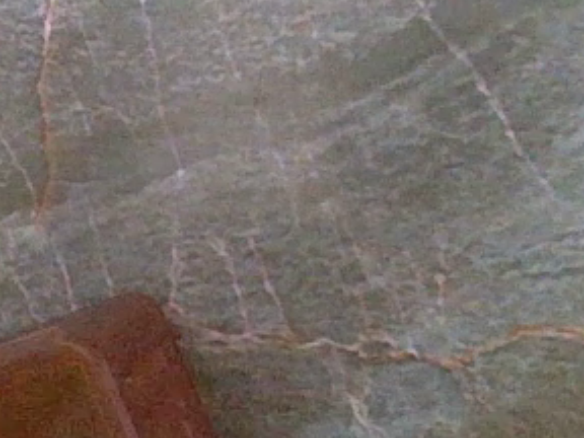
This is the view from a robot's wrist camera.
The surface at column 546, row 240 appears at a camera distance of 9.0 centimetres.
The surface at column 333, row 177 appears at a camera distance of 9.2 centimetres.
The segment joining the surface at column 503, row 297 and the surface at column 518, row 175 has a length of 1.4 centimetres.
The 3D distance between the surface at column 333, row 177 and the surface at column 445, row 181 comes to 1.2 centimetres.
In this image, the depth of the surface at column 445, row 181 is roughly 9.1 centimetres.
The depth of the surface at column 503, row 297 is 9.2 centimetres.
